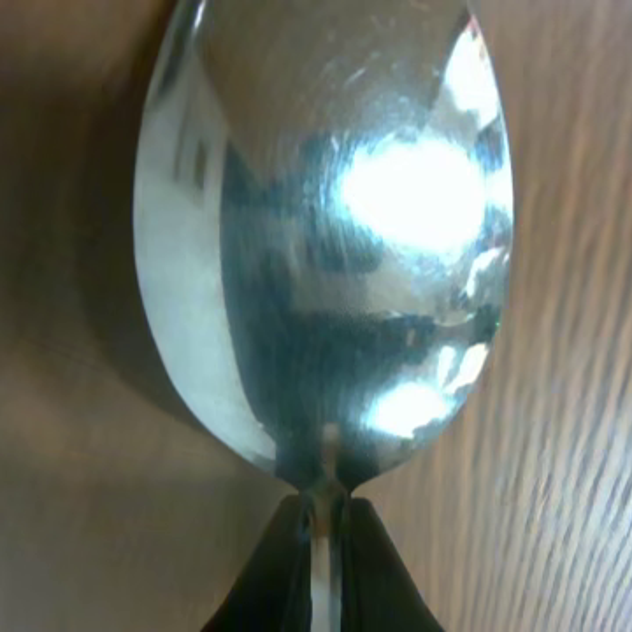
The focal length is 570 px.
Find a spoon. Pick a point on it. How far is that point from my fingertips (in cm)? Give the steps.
Where the fingertips would meet: at (320, 523), depth ≈ 9.5 cm
Spoon: at (323, 176), depth ≈ 6.9 cm
Forward = object depth − fingertip depth = 6.9 − 9.5 = -2.6 cm
Right of the fingertips ≈ 0.0 cm
Down from the fingertips ≈ -5.1 cm
Total distance = √(forward² + right² + down²) = √((-2.6)² + 0.0² + (-5.1)²) = 5.7 cm
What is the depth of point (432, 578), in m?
0.118
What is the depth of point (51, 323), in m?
0.085
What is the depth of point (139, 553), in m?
0.113
